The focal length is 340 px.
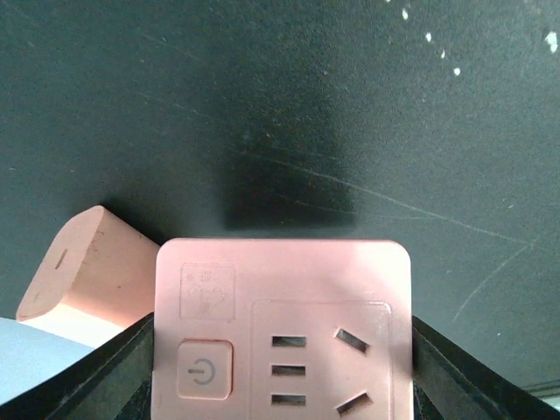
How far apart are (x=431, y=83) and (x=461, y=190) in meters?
0.047

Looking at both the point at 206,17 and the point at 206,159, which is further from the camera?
the point at 206,159

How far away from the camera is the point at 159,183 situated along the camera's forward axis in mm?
119

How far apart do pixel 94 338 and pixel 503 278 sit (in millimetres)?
181

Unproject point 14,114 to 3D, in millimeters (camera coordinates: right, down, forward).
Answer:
(-76, -28, 97)

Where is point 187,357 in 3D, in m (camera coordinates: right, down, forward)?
(-0.022, 0.035, 0.082)

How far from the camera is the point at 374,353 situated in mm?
81

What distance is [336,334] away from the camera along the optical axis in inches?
3.24

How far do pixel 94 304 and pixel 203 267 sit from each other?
45 millimetres

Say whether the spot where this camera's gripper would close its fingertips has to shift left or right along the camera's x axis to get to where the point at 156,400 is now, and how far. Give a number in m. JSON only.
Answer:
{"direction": "left", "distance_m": 0.031}

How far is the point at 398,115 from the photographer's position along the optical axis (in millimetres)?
96

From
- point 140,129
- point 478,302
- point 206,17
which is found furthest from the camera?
point 478,302

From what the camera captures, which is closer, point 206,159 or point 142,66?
point 142,66

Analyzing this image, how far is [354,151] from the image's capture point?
0.348 ft

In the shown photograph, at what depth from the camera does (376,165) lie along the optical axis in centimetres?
11.0

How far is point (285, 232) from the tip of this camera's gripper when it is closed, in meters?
0.051

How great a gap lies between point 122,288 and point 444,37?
0.119m

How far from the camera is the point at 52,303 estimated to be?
10.2 cm

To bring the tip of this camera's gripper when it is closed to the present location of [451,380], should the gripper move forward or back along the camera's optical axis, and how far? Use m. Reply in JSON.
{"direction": "back", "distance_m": 0.032}

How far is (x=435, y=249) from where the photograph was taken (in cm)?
14.9

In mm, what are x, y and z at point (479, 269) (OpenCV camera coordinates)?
(95, 27, 163)

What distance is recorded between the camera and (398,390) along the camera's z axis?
82mm

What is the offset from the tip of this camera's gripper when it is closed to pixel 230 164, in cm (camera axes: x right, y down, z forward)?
(-1.7, -4.8, 1.6)

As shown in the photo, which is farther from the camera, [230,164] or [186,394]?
[230,164]

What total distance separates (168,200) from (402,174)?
3.26 inches

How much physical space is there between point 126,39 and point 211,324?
0.071 meters

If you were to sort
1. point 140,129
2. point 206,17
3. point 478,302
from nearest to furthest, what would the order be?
point 206,17, point 140,129, point 478,302
